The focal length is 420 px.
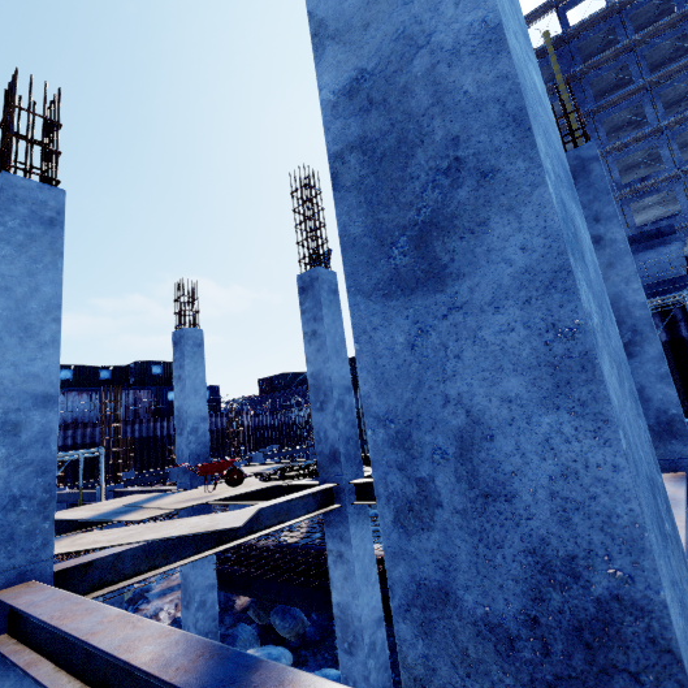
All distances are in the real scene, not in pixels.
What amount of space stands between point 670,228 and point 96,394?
34.2 meters

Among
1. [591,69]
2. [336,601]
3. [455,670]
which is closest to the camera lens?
[455,670]

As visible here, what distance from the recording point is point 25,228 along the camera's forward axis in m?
4.53

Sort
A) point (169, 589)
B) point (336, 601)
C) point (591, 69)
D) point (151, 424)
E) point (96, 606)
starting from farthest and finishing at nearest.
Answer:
point (591, 69)
point (151, 424)
point (169, 589)
point (336, 601)
point (96, 606)

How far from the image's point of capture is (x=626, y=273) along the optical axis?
4983 millimetres

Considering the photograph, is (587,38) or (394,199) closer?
(394,199)

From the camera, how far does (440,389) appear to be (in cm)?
105

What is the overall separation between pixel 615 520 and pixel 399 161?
1.00 metres

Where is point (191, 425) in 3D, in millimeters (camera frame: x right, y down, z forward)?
(-3917, 2083, 10971)

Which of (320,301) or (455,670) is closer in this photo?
(455,670)

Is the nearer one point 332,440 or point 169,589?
point 332,440

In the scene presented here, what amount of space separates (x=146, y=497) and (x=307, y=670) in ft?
18.2

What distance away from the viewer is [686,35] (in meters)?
31.9

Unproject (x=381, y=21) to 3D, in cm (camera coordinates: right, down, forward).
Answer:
(12, -101, 124)

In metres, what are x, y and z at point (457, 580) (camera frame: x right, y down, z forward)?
(0.27, 0.55, 1.00)

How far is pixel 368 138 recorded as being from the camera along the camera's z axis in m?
1.25

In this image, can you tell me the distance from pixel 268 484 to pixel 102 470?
6.57 metres

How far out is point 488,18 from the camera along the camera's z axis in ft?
3.35

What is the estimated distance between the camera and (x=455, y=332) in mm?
1035

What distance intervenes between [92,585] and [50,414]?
1896mm

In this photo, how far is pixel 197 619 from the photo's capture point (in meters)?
10.1

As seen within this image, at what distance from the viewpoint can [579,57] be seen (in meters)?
35.5

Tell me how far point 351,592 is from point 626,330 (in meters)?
5.92
